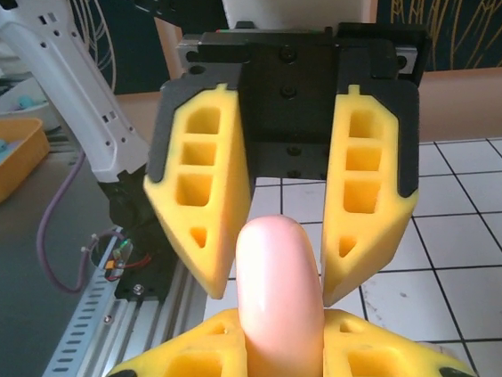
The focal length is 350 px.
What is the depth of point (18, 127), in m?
0.764
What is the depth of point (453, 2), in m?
0.602
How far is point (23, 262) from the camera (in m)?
0.533
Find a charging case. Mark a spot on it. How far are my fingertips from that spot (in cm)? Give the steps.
Where the fingertips would meet: pixel (284, 332), depth ≈ 9.3 cm
Charging case: pixel (277, 288), depth ≈ 7.7 cm
Forward = object depth - fingertip depth = 7.7 - 9.3 = -1.6 cm
Right of the fingertips ≈ -0.2 cm
Down from the fingertips ≈ -1.6 cm
Distance = √(forward² + right² + down²) = √((-1.6)² + (-0.2)² + (-1.6)²) = 2.3 cm
